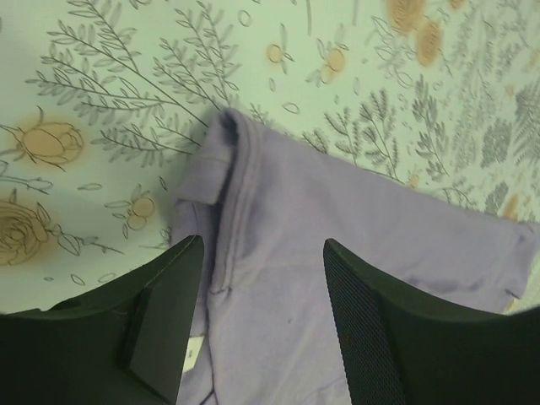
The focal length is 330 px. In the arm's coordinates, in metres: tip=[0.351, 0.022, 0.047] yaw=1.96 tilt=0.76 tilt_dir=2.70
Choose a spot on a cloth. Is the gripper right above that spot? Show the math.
Cloth: pixel (263, 197)
Going straight down, the gripper lands at: (230, 224)
Error right in the picture ~ 0.020 m
Error up in the picture ~ 0.010 m
Picture right, in the arm's axes = (cos(yaw), sin(yaw)) = (cos(1.96), sin(1.96)) = (-0.379, 0.925)
Picture up, in the arm's axes = (-sin(yaw), cos(yaw)) = (-0.925, -0.379)
Move = error right * picture right + error up * picture up = 0.020 * (-0.379, 0.925) + 0.010 * (-0.925, -0.379) = (-0.017, 0.015) m
Target = tip + move = (0.351, 0.022) + (-0.017, 0.015) = (0.334, 0.037) m
Distance to move = sqrt((-0.017)**2 + 0.015**2) = 0.023 m
Lined up (within 0.02 m)? 0.023 >= 0.02, so no
